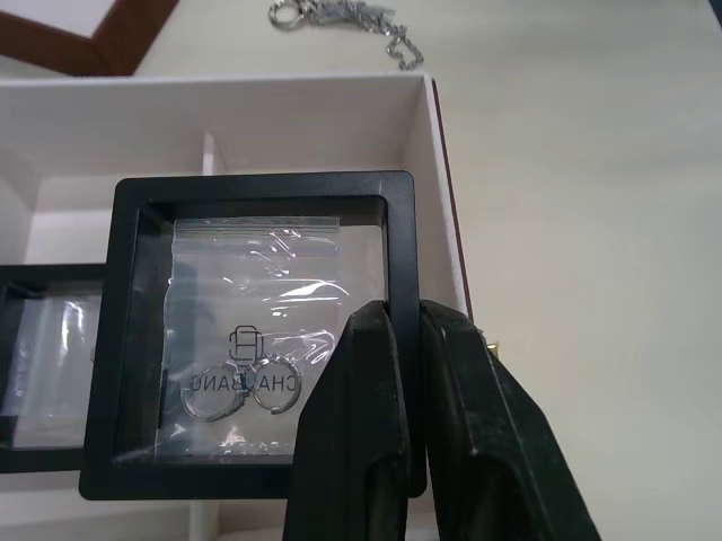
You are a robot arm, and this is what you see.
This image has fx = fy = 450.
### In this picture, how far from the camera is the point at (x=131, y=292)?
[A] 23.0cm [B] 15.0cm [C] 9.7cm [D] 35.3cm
C

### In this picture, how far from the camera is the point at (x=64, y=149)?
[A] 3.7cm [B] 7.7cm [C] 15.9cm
C

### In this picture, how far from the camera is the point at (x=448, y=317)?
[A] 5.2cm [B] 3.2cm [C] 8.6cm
C

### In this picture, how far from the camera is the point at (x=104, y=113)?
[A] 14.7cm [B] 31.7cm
A

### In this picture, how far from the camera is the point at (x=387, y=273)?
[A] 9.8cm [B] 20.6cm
A

